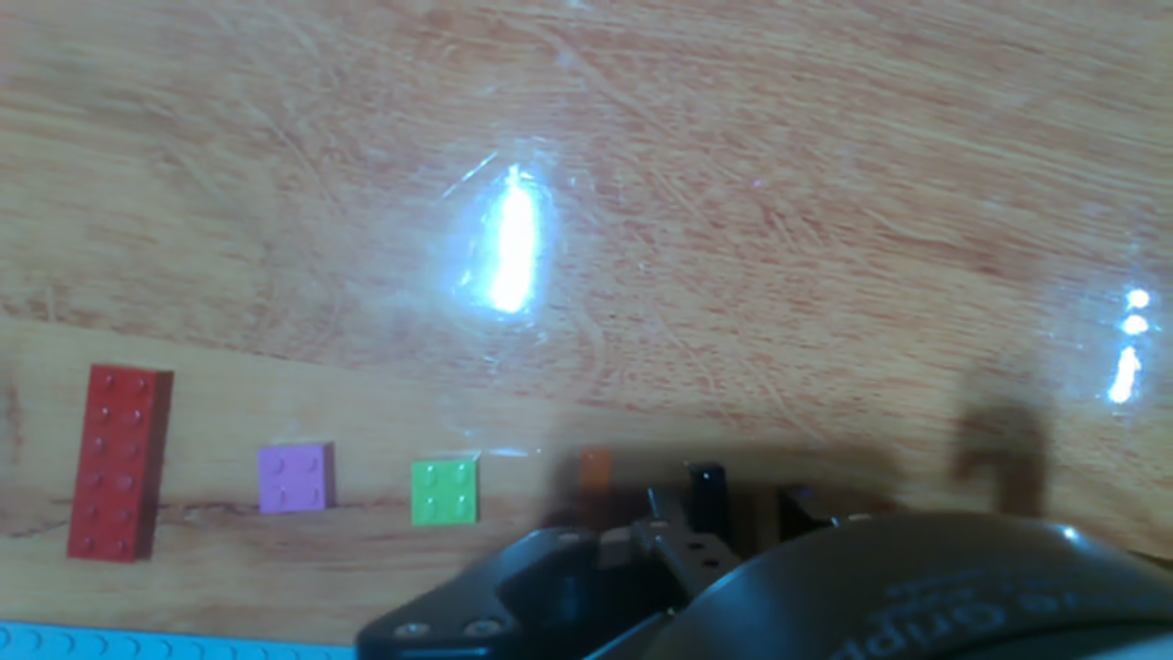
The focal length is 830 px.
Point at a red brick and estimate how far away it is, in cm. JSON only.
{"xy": [120, 462], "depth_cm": 20.7}
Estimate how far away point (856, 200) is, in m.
0.229
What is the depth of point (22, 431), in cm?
21.4
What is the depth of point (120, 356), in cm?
21.6
